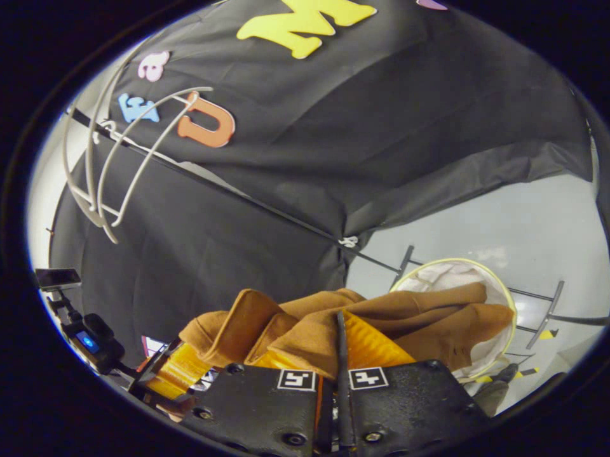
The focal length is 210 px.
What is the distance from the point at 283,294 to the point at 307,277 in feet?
0.69

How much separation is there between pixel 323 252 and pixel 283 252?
316 mm

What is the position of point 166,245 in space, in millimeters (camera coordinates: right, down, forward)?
(-701, 88, 855)

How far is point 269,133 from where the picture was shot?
28.62 inches

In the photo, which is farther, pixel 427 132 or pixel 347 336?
pixel 427 132

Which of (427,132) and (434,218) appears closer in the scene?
(427,132)

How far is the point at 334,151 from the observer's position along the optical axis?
31.07 inches

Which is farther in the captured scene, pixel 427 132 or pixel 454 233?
pixel 454 233

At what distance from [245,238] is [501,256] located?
1.30m

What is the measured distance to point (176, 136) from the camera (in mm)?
723

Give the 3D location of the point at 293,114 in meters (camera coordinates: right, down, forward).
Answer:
(-0.053, -0.469, 0.636)

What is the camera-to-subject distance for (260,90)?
539 mm

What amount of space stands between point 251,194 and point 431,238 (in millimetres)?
1073

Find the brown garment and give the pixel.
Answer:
(423,317)

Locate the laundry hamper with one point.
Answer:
(496, 274)

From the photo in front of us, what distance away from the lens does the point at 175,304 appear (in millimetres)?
955

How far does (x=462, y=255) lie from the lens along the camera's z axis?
2.641 feet

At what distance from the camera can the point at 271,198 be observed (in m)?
1.14

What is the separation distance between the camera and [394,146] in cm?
71.9
